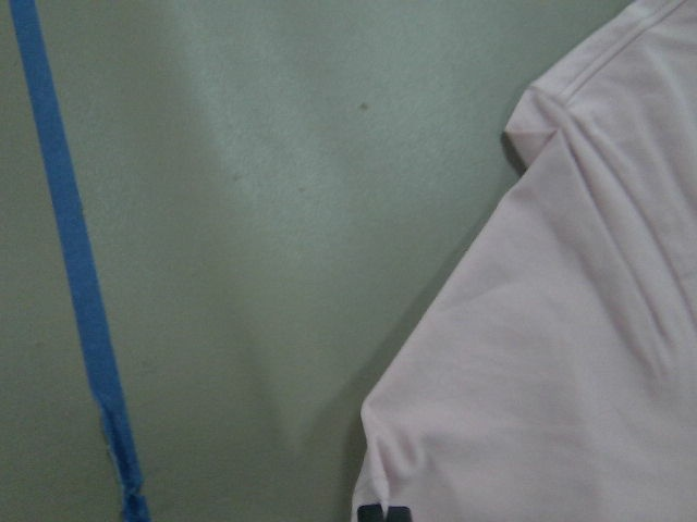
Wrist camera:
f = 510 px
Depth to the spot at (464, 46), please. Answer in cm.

22.7 centimetres

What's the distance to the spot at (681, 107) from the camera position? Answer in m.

0.233 metres

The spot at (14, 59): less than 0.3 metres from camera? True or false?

true

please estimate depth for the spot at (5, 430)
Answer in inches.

6.6 inches

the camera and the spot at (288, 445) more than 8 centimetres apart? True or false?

true

